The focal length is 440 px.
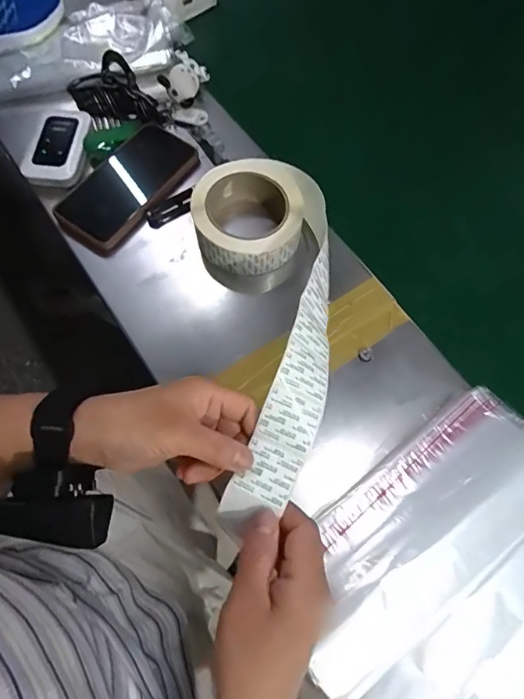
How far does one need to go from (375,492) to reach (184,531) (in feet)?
0.736

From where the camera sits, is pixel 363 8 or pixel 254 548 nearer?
pixel 254 548

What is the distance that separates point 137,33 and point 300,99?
47.2cm

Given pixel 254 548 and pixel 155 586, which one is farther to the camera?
pixel 155 586

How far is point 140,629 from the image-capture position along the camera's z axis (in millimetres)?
329

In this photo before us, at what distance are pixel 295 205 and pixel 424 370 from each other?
0.200 metres

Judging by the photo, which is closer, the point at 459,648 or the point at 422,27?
the point at 459,648

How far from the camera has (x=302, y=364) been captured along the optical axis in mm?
306

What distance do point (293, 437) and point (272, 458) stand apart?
0.020 metres

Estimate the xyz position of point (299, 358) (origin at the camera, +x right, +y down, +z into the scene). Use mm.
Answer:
(26, 7, 307)

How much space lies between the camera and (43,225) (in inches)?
67.29

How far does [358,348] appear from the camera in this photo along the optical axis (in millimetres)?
428

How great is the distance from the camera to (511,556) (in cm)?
34.4

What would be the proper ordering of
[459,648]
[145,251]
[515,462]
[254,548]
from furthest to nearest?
[145,251]
[515,462]
[459,648]
[254,548]

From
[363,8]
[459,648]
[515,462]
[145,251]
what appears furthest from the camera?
[363,8]

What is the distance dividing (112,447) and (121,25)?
56.5 cm

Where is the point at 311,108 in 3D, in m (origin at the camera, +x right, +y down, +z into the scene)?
(0.109, -0.519, 0.955)

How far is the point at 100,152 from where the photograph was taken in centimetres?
50.5

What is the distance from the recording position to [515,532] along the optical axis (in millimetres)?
348

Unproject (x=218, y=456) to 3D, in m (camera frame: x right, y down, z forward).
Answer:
(-0.028, 0.069, 0.281)

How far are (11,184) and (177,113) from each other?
55.95 inches

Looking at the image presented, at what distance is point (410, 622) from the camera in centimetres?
32.7

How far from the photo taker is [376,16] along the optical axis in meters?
0.877
